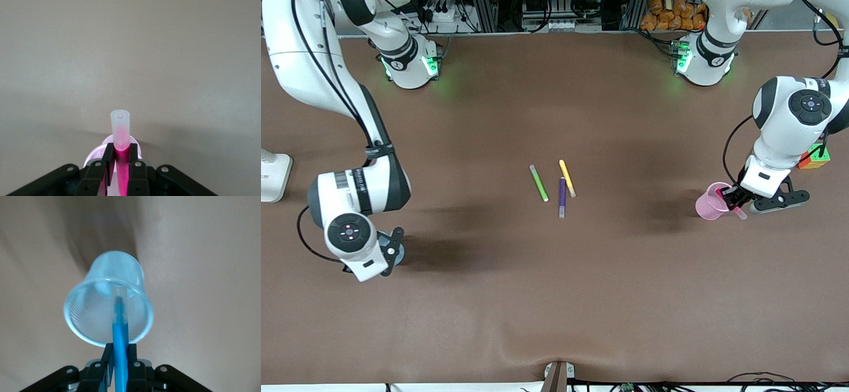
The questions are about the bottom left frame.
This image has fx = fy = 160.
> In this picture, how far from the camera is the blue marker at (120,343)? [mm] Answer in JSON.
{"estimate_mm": 143}
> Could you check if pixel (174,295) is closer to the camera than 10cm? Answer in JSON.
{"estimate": false}
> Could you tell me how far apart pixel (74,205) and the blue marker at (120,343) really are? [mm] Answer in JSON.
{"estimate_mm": 167}
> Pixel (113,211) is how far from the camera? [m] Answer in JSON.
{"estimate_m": 0.190}
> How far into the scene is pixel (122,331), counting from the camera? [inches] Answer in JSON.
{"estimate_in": 5.6}
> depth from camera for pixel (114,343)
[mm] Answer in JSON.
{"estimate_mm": 146}
